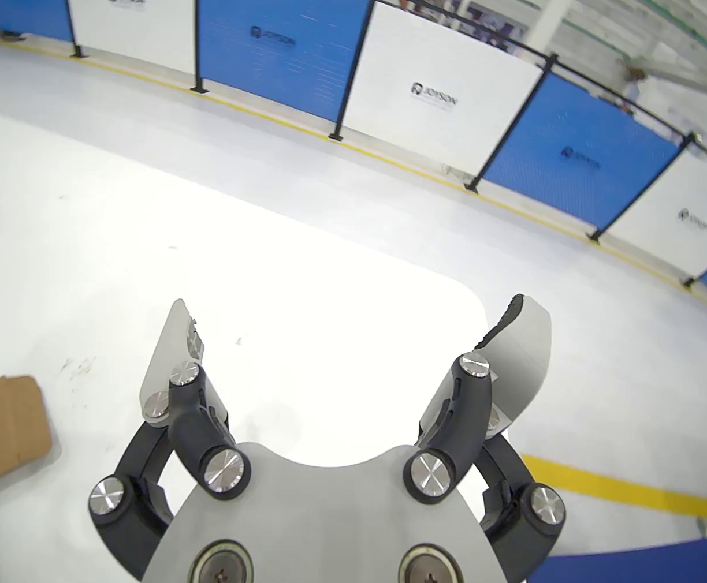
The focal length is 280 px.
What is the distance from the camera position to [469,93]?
7.415 ft

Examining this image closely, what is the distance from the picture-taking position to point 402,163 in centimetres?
262.3

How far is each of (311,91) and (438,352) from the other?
2735mm

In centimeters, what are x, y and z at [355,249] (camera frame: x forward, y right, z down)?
(43.5, -0.5, -6.3)

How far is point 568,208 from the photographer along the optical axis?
2.703m

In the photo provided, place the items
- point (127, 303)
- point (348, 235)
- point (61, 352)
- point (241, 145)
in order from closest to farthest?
point (61, 352) < point (127, 303) < point (348, 235) < point (241, 145)

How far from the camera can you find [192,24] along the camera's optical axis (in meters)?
1.976

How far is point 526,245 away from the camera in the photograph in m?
2.284

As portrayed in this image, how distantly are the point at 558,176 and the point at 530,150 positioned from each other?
1.244ft

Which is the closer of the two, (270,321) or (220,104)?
(270,321)

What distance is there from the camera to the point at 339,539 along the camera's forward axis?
0.164 feet

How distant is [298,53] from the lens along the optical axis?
7.039ft

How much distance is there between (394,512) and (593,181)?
134.51 inches

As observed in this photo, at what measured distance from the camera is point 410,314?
0.377 metres

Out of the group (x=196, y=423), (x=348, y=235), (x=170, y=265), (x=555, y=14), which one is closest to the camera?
(x=196, y=423)

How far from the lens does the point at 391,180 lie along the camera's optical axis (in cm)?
229.1

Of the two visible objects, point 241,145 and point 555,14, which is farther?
point 555,14

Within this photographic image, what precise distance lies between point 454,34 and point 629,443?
9.239 feet

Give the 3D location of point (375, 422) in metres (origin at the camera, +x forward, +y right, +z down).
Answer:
(0.266, 0.016, 0.124)

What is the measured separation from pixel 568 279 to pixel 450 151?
1.493m

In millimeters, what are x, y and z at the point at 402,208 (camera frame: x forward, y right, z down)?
(2038, 322, -598)

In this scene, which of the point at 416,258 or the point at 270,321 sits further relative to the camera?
the point at 416,258

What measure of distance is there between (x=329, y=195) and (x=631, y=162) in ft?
8.763
